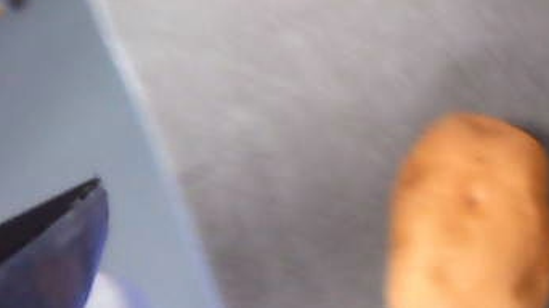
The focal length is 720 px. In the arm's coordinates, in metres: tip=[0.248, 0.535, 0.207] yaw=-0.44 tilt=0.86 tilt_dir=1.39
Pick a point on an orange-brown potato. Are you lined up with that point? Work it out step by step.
Orange-brown potato: pixel (472, 233)
Going straight down, the gripper lands at: (479, 299)
Gap right in the image ≈ 0.000 m
Gap up in the image ≈ 0.021 m
Image right, in the arm's axes = (cos(yaw), sin(yaw)) = (cos(-0.44), sin(-0.44)) = (0.905, -0.426)
Image up, in the arm's axes = (-sin(yaw), cos(yaw)) = (0.426, 0.905)
Move = gap right * image right + gap up * image up = 0.000 * (0.905, -0.426) + 0.021 * (0.426, 0.905) = (0.009, 0.019) m
Target = tip + move = (0.248, 0.535) + (0.009, 0.019) = (0.257, 0.554) m
Length of the move = sqrt(0.009^2 + 0.019^2) = 0.021 m
Lined up (within 0.02 m)? 0.021 >= 0.02, so no
